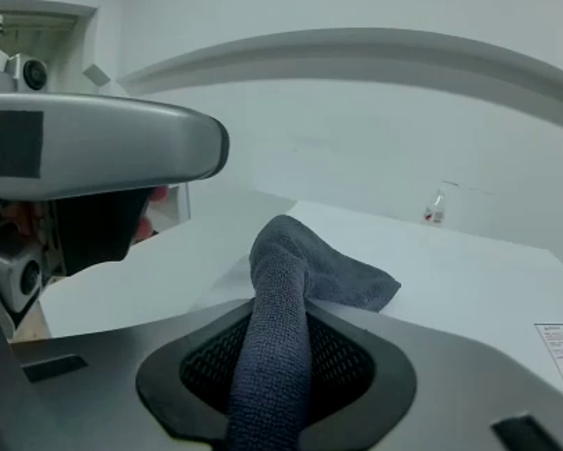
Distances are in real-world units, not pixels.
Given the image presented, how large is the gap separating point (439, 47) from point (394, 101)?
10.74 inches

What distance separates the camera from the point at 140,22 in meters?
0.921

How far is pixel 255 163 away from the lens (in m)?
1.087

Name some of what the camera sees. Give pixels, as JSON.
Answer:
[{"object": "cloth", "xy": [307, 269]}]

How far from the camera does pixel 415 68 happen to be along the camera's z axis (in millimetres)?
584

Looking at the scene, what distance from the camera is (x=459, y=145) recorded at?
61.5 cm

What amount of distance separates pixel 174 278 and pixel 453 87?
113.0 centimetres

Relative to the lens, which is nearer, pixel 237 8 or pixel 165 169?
pixel 165 169

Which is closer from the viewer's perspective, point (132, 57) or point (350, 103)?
point (350, 103)

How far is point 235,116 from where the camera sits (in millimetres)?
1038

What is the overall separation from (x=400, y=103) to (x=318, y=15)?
0.464 metres

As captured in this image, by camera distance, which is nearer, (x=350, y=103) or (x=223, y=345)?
(x=223, y=345)

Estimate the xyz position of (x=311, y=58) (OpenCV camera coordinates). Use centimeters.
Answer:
(13.8, -73.8, 74.7)

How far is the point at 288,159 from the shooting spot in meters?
0.987

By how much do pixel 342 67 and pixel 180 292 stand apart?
0.997 metres

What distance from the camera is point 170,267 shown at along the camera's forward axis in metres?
0.546

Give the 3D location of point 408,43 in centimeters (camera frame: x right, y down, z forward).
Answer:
(47.8, -65.5, 52.2)

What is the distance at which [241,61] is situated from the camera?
2.938ft
